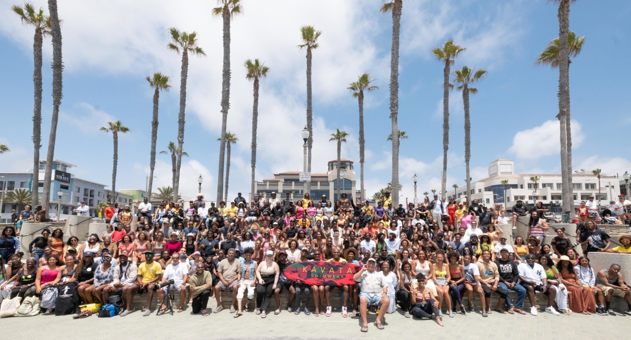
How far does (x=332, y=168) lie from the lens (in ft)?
205

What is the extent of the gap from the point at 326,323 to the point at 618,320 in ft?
19.8

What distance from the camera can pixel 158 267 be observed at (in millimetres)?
7984

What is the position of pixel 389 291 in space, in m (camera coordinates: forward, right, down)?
(7.23, 1.61, 2.65)

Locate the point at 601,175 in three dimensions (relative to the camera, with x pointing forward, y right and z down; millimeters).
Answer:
(72770, 62838, 1126)

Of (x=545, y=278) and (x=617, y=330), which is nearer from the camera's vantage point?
(x=617, y=330)

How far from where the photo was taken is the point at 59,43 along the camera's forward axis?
16797 mm

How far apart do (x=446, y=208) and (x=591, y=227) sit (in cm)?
576

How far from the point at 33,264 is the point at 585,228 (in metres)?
14.5

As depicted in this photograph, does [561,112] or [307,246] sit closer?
[307,246]

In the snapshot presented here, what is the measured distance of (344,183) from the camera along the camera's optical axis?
59431mm

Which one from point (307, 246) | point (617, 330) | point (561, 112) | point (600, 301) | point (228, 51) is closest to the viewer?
point (617, 330)

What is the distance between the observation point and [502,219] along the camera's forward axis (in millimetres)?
13063

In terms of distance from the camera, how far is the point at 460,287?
7483mm

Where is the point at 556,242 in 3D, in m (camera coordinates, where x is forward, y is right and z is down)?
(8.99, 6.56, 1.98)

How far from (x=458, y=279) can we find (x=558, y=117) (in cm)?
1394

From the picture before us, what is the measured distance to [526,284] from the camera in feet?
24.9

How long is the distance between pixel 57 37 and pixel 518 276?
21855mm

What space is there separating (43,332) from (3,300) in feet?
6.63

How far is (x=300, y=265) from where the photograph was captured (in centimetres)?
804

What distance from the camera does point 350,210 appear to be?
47.0 ft

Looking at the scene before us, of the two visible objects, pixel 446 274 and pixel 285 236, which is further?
pixel 285 236

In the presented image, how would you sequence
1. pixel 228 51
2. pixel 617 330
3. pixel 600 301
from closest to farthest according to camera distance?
pixel 617 330, pixel 600 301, pixel 228 51
